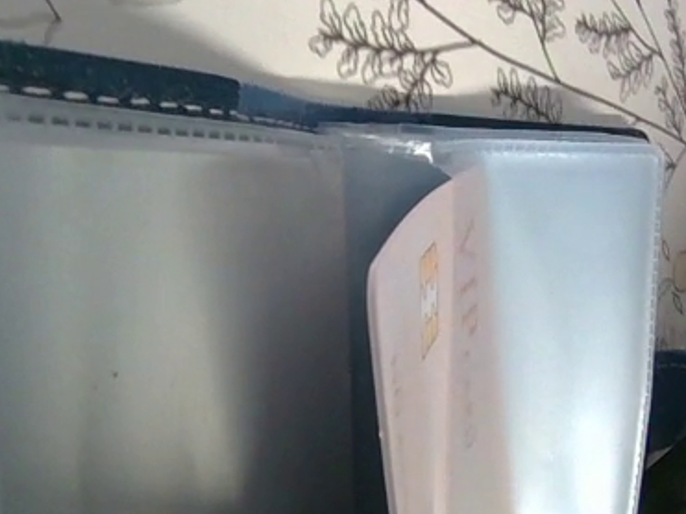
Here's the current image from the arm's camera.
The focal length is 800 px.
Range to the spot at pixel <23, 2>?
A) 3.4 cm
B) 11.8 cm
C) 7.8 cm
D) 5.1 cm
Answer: C) 7.8 cm
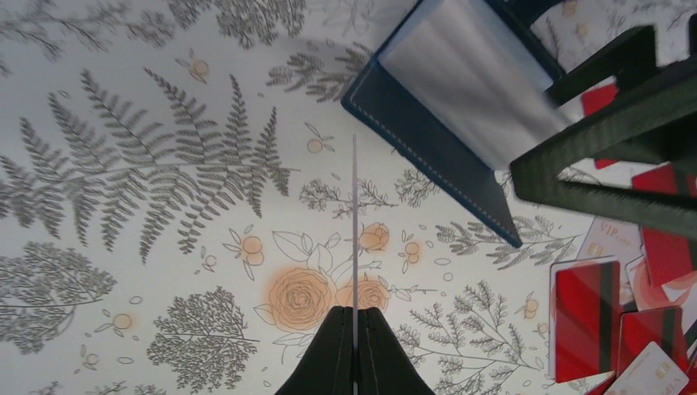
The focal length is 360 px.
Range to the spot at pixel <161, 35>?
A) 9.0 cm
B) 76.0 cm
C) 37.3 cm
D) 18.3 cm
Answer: D) 18.3 cm
